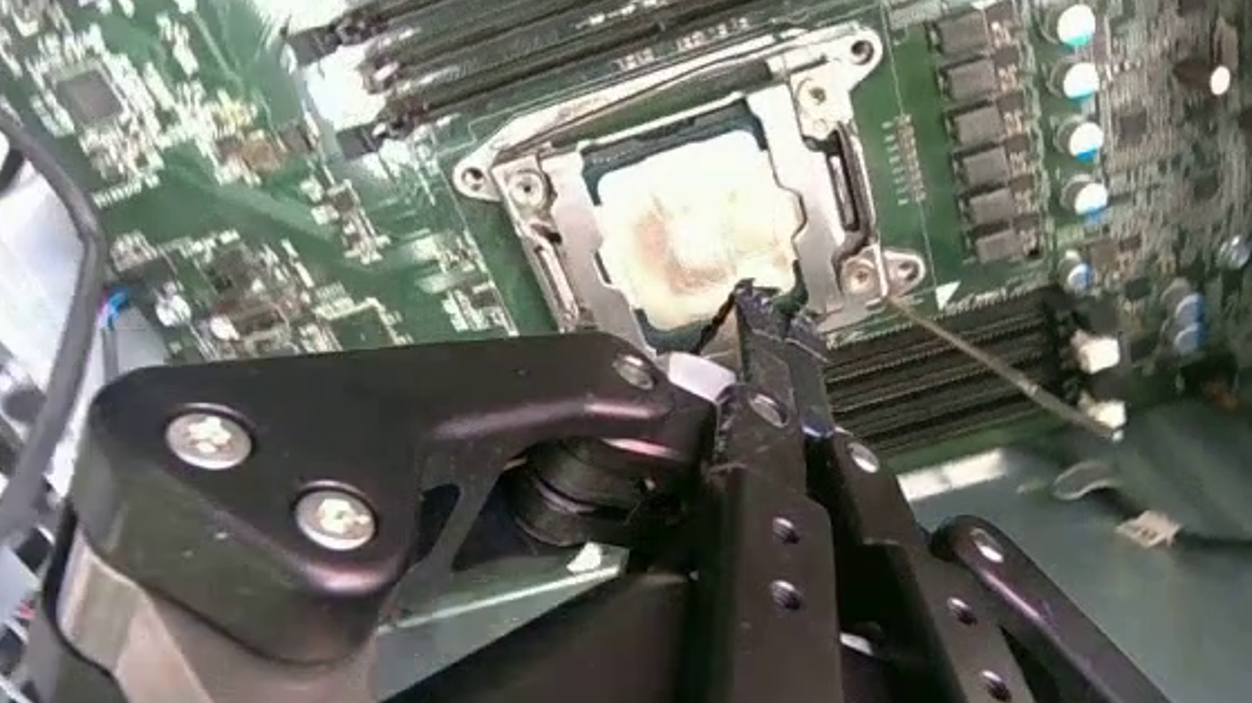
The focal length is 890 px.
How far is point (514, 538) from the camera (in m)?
0.11
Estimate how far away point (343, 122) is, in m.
0.20
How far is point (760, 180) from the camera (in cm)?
20.6
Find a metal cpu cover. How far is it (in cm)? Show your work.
Location: (643, 218)
Edge pixels: (529, 253), (864, 170)
Apparent size = √((864 - 529)² + (253 - 170)²) = 345 px
Physical size ≈ 8.2 cm
Distance = focal length × physical size / apparent size = 890 × 8.2 / 345 = 21.2 cm
